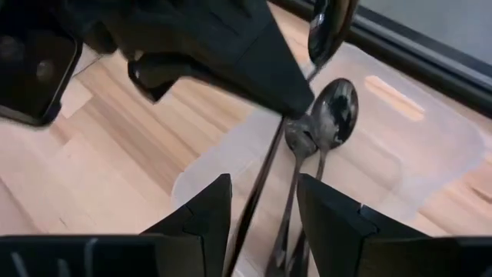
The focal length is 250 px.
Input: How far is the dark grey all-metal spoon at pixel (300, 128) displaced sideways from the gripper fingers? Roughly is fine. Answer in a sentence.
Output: It's 0.05m to the right.
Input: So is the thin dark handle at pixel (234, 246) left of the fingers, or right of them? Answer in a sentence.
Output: The answer is left.
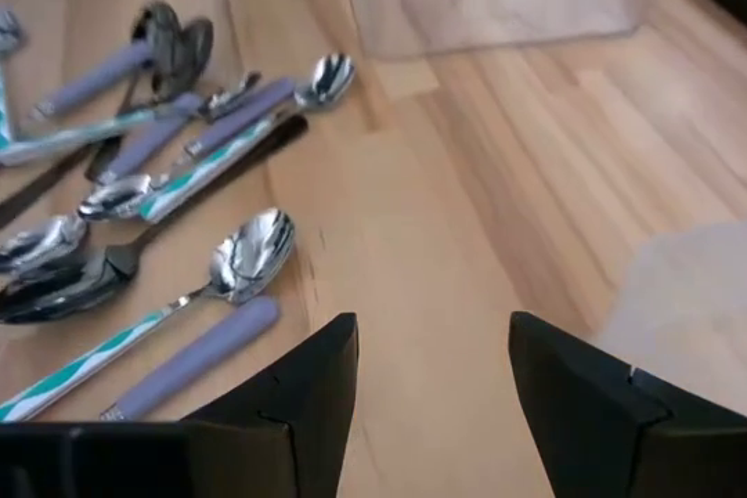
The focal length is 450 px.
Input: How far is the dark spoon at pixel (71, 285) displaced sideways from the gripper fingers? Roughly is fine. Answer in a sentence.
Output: It's 0.18m to the left.
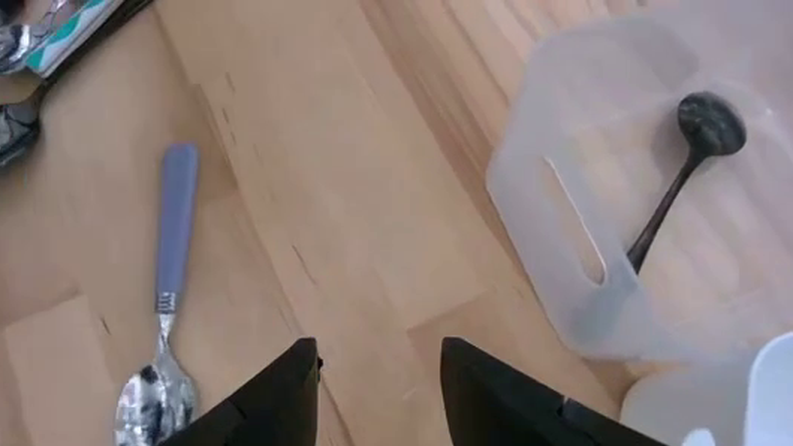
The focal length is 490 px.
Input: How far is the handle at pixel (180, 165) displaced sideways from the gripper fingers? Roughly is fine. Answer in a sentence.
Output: It's 0.10m to the left.
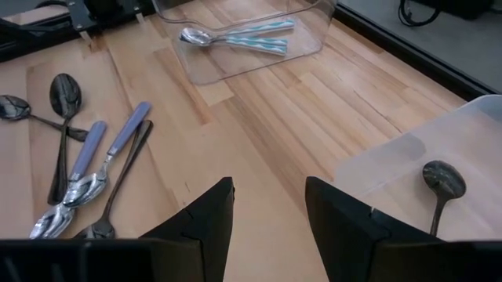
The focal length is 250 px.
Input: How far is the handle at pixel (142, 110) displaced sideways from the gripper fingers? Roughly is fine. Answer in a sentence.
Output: It's 0.16m to the left.
